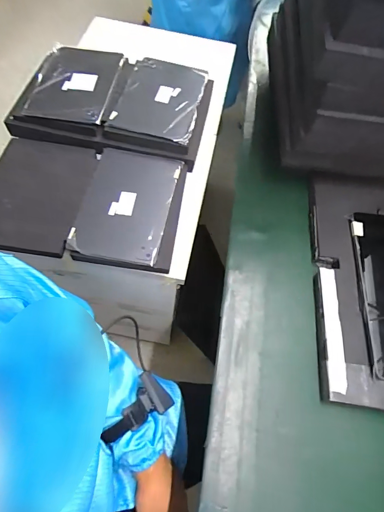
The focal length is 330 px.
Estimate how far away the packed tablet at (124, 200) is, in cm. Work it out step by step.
Opposite edges: (140, 154), (110, 260)
Real size ≈ 22.0 cm
Size in pixels = √((140 - 110)² + (260 - 154)²) = 110 px
Depth = focal length × real size / size in pixels = 330 × 22.0 / 110 = 66.0 cm
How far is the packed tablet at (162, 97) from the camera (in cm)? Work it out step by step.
Opposite edges: (119, 95), (196, 117)
Real size ≈ 18.3 cm
Size in pixels = √((196 - 119)² + (117 - 95)²) = 80 px
Depth = focal length × real size / size in pixels = 330 × 18.3 / 80 = 75.5 cm
